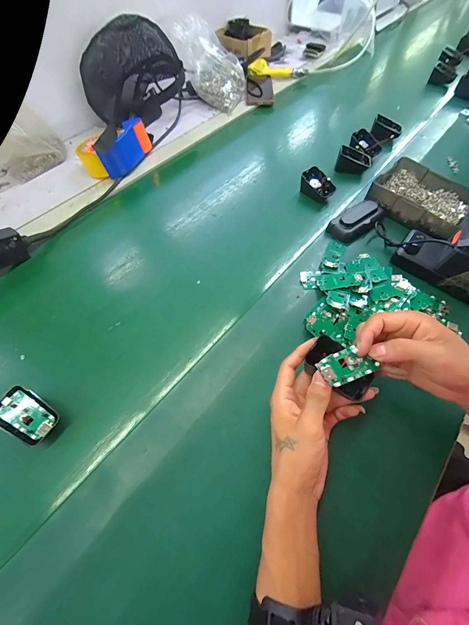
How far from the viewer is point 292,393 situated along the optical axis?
28.2 cm

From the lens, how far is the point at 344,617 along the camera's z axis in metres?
0.193

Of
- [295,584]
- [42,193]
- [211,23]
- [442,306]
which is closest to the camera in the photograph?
[295,584]

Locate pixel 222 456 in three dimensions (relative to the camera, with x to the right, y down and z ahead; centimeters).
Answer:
(-1.4, 16.7, 30.9)

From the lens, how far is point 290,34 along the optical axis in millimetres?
1034

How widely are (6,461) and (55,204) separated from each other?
0.477 metres

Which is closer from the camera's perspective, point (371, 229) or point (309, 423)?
point (309, 423)

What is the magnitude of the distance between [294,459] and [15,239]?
0.534m

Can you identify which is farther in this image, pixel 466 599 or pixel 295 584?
pixel 466 599

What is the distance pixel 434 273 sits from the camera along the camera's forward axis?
406 millimetres

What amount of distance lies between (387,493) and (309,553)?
0.112 metres

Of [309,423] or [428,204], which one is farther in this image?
[428,204]

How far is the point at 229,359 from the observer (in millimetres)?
358

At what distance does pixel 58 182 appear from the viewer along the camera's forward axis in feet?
1.958

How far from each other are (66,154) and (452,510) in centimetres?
97.4

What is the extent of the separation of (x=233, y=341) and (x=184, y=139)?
1.865ft

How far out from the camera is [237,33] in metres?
0.858

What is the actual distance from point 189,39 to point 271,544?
0.973 m

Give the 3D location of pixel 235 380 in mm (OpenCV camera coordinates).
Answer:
(1, 88, 345)

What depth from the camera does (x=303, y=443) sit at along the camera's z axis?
24.3cm

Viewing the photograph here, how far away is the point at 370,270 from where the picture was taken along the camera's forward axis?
0.417 metres

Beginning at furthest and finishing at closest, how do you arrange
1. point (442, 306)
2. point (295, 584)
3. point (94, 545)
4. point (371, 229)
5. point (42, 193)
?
point (42, 193)
point (371, 229)
point (442, 306)
point (94, 545)
point (295, 584)

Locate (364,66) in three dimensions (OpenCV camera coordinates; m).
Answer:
(0.443, -0.841, 0.908)
